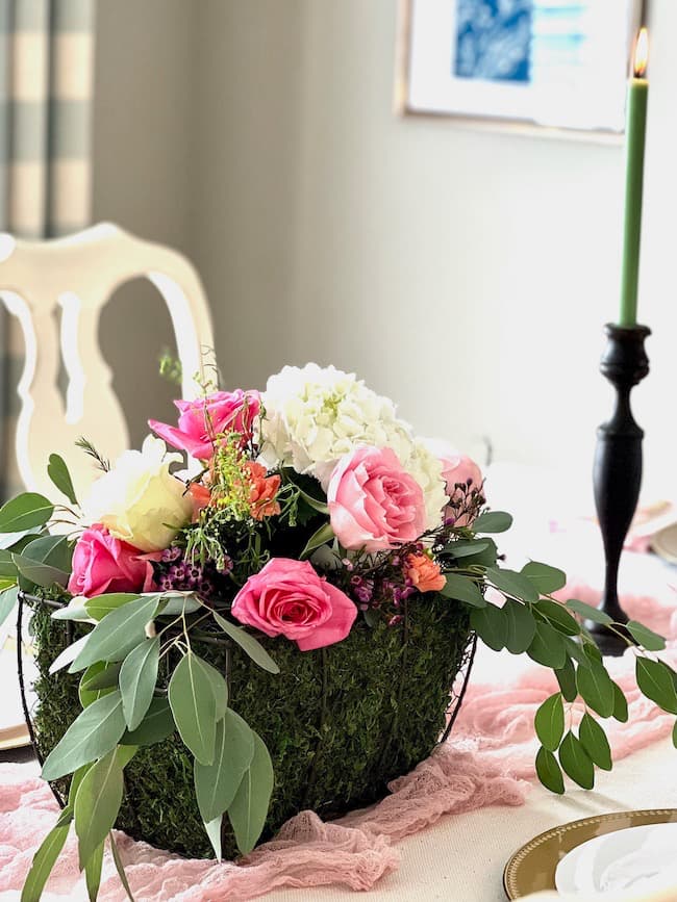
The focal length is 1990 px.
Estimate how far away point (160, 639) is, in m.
1.109
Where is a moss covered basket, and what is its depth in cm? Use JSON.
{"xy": [294, 715], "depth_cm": 114.7}
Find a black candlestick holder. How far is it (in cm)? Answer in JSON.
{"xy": [617, 469], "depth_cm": 155.0}
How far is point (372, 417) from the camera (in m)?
1.191
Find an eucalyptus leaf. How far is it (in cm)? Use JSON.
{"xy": [252, 798], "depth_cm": 108.3}
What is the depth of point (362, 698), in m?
1.176
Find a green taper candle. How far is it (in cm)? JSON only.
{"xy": [633, 180], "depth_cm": 148.6}
